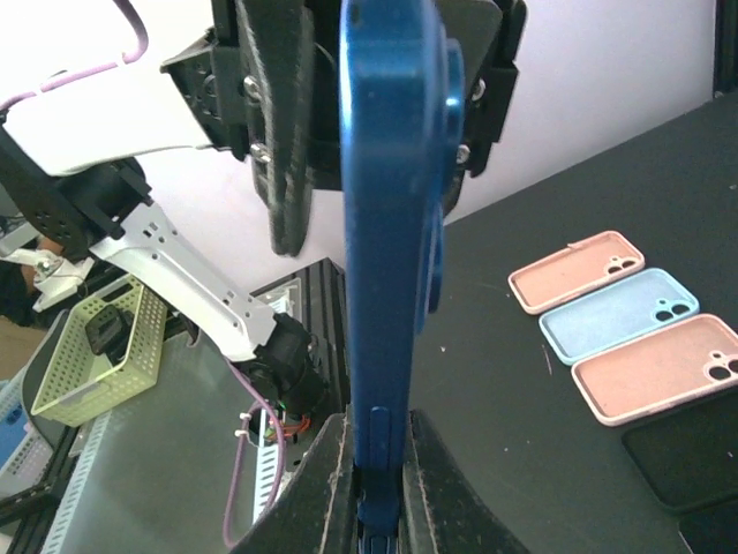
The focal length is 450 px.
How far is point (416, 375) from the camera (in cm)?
57.6
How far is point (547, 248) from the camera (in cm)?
62.6
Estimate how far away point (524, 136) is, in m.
0.753
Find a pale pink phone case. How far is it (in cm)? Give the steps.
Location: (603, 259)
Endpoints: (515, 295), (632, 245)
Size in the image = √((632 - 515)² + (295 - 245)²) = 127 px
Physical size ≈ 15.4 cm
Depth = focal length × physical size / size in the image = 450 × 15.4 / 127 = 54.6 cm
